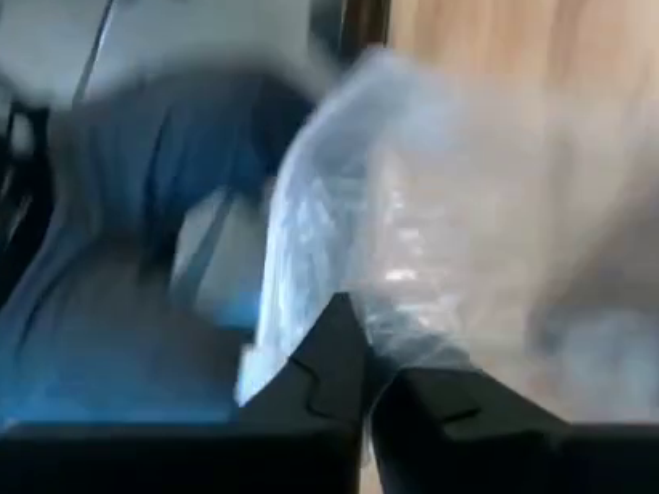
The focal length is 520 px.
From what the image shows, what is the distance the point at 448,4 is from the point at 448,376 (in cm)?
28.2

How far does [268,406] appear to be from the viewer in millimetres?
62

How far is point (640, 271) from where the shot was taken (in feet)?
0.68

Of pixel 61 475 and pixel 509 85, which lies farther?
pixel 509 85

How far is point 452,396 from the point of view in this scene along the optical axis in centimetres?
6.5

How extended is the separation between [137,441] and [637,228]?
22.6 cm

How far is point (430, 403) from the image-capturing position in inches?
2.59

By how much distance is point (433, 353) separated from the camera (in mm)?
77

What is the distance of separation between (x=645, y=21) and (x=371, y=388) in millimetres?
235

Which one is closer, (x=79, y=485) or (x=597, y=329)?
(x=79, y=485)

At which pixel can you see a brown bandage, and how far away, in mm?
(653, 289), 204 mm

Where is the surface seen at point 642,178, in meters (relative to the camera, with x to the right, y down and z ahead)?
(0.129, -0.028, 0.217)

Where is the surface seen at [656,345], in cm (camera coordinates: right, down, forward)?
(12.2, 3.7, 19.8)

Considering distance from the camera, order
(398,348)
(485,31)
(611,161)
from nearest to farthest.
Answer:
(398,348) < (611,161) < (485,31)

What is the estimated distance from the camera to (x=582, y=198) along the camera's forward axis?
0.748ft

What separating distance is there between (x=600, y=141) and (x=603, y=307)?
2.89 inches

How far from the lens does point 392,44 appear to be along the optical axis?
12.35 inches

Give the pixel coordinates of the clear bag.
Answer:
[477,234]

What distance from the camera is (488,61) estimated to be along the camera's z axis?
0.897 feet
